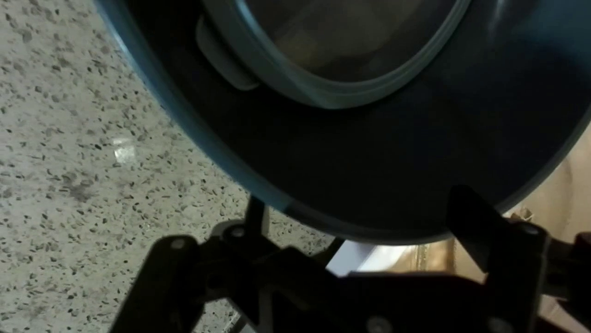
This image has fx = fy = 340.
what is distance of the surface at column 133, row 151 to the camera
Answer in millimetres.
209
In this picture, how far from the camera is the surface at column 175, row 126? Answer in millimetres.
218
Please compare the surface at column 260, row 186 and the surface at column 118, row 64 and say which is nearer to the camera.
surface at column 260, row 186
Camera-to-surface at column 111, row 288 range? Answer in millimetres.
220
Find the real distance, not the image one, between the surface at column 118, row 64 and the surface at column 133, row 151. Answer in millimetres.
52
Kindly provide the distance between the surface at column 185, row 217 and the surface at column 111, row 288. Answer in millimetres.
63
